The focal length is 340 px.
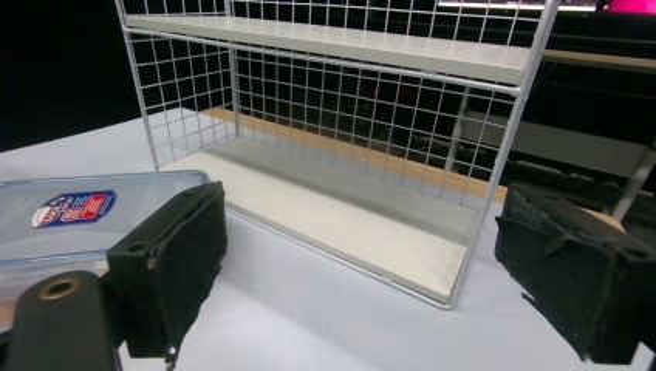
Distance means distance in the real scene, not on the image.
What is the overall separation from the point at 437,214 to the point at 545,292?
1.072ft

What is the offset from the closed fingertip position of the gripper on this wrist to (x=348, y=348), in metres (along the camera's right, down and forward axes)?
(0.007, 0.116, 0.139)

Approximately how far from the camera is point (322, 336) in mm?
260

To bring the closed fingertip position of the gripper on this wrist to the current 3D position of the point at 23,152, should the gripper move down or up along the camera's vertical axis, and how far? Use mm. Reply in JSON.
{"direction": "up", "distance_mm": 55}

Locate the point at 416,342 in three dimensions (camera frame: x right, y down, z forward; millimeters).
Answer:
(69, 122, 259)

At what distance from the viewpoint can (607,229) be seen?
2.70 inches

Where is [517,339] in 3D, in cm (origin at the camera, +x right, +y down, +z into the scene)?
(15.2, 12.3, 26.6)

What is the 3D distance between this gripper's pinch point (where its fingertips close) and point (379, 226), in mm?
261

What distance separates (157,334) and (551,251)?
0.085 m

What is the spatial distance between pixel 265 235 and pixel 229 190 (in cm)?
8.9

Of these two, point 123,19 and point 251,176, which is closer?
point 123,19

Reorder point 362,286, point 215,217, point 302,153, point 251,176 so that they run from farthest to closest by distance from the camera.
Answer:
point 302,153
point 251,176
point 362,286
point 215,217

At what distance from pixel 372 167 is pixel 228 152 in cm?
22.0

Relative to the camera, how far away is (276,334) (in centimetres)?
25.8

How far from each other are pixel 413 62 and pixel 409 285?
0.188 metres

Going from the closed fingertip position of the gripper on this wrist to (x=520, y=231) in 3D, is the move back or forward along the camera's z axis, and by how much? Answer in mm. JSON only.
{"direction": "back", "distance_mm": 28}

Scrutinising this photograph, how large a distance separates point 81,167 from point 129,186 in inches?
8.94

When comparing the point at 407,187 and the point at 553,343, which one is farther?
the point at 407,187

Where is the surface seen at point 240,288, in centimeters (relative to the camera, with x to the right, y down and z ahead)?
(-7.7, 9.1, 29.7)

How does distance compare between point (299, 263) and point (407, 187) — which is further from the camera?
point (407, 187)

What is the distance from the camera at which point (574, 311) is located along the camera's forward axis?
2.73 inches

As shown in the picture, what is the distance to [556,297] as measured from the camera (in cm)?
7.4

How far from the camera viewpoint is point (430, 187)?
47.4 centimetres

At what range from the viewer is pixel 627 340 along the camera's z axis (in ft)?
0.210

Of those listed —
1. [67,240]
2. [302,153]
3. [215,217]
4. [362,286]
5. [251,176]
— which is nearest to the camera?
[215,217]

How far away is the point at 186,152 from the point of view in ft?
1.707

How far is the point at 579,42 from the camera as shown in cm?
95.1
